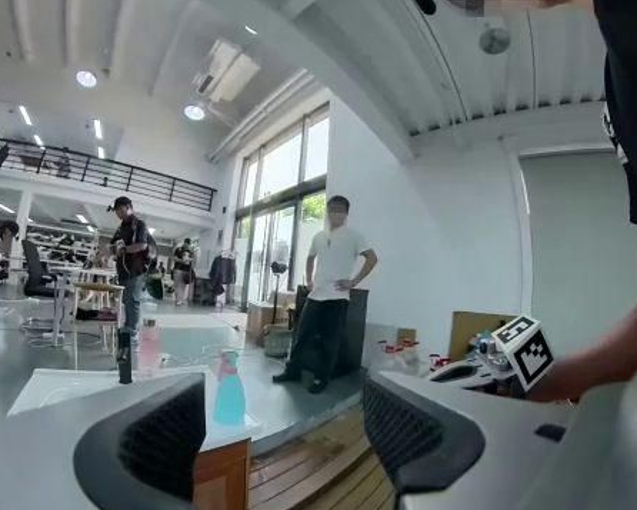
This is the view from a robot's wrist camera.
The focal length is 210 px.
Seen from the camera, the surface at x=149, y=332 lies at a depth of 0.54 meters.
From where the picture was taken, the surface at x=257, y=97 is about 5.00 meters away.
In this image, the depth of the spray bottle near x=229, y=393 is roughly 0.44 meters.
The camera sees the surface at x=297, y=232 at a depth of 4.25 meters.
